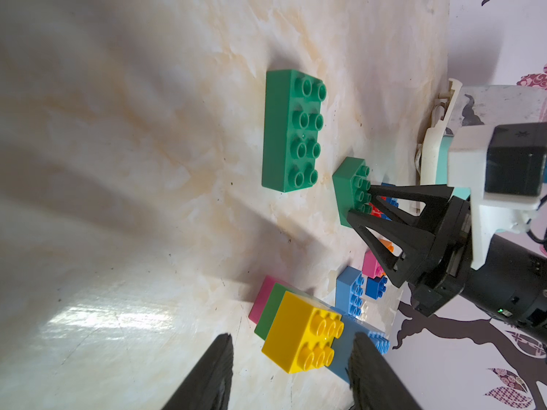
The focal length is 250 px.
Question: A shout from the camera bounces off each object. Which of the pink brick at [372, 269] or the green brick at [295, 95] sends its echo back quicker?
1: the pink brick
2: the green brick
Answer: 2: the green brick

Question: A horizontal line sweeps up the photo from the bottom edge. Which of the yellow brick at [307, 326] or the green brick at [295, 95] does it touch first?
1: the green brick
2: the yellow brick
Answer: 2: the yellow brick

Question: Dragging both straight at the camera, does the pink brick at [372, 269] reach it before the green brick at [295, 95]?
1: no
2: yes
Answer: 1: no

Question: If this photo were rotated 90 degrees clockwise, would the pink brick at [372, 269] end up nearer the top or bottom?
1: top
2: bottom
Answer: 2: bottom

